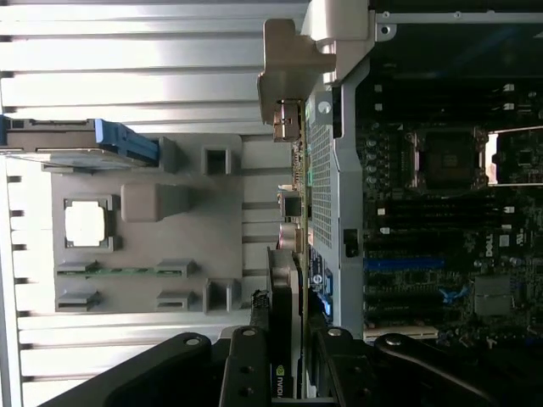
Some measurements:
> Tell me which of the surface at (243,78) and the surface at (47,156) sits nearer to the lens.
surface at (47,156)
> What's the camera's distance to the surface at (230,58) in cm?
38.7
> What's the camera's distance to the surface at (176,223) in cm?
38.8
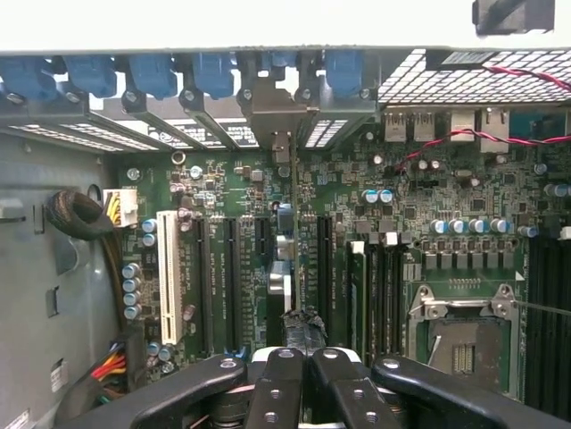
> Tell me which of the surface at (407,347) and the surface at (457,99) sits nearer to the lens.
surface at (457,99)
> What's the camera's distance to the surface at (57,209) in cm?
17.0
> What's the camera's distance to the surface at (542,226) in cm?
23.3
